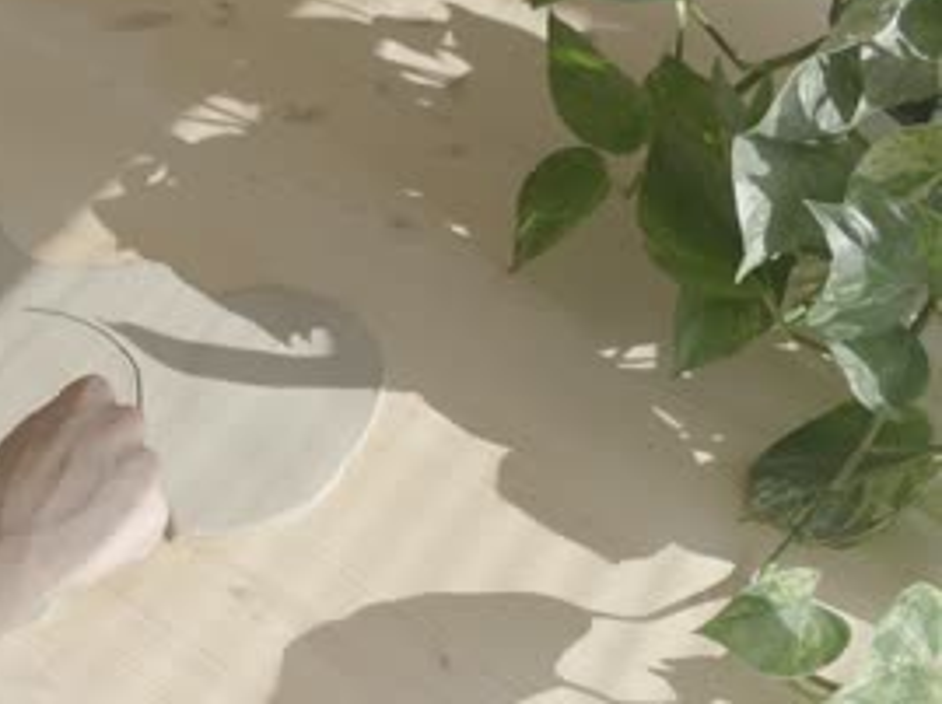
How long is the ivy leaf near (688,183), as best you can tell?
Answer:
Around 0.10m
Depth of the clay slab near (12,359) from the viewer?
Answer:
Around 1.36m
